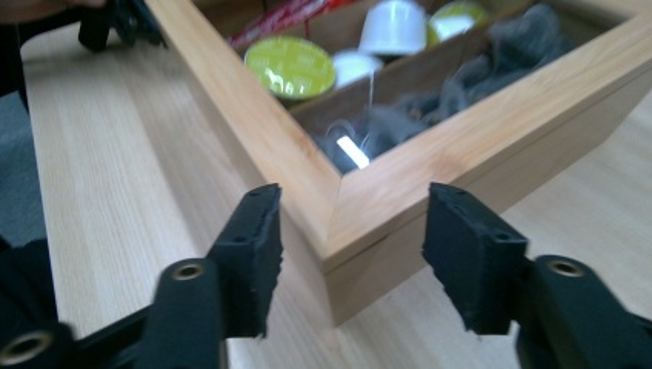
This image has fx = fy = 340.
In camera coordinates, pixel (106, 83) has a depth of 31.5 cm.
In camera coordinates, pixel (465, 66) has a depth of 20.6 cm.
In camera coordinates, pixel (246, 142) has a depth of 12.1 cm.
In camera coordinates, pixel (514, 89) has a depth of 13.8 cm.
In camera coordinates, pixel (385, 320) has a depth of 17.3 cm.
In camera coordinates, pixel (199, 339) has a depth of 5.1 cm.
